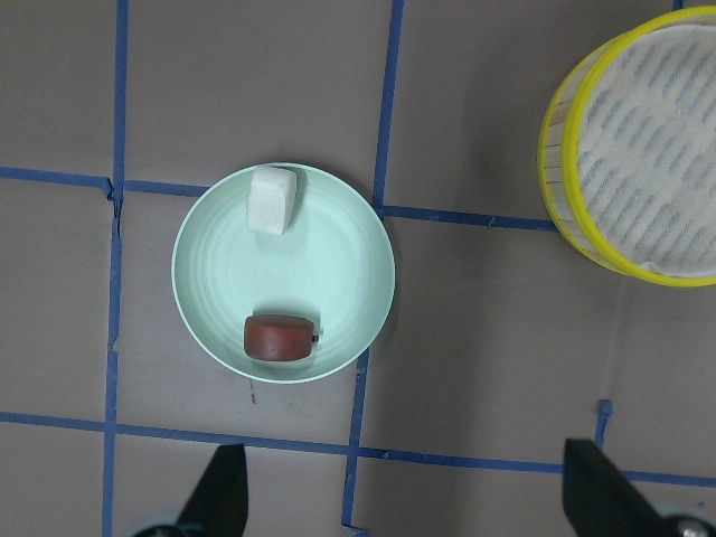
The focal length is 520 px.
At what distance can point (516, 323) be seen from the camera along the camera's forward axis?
0.507 metres

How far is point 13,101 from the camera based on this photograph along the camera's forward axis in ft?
1.514

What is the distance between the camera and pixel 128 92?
0.461 metres

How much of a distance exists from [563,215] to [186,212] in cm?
33.6

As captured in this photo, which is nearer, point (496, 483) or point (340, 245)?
point (340, 245)

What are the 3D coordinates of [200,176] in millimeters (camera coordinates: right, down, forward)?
(-152, -83, 477)

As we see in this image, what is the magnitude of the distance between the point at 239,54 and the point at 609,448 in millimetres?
525

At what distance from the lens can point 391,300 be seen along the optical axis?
47.3 centimetres

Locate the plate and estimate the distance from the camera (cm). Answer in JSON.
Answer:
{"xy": [330, 262], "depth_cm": 49.0}

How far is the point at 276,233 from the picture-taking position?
0.459 meters

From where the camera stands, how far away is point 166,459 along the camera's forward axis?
54.1 cm

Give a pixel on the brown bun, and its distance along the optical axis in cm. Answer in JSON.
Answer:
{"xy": [281, 338], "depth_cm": 45.9}

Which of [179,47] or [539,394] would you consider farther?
[539,394]

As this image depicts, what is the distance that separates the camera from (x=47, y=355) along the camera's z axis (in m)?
0.513

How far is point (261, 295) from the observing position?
0.495 metres

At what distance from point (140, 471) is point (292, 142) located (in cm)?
37.4

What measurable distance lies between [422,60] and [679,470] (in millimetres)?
491

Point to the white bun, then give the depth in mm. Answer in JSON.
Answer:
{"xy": [274, 201], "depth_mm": 445}

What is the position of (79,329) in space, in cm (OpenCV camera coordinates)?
(-27.9, 6.1, 50.8)
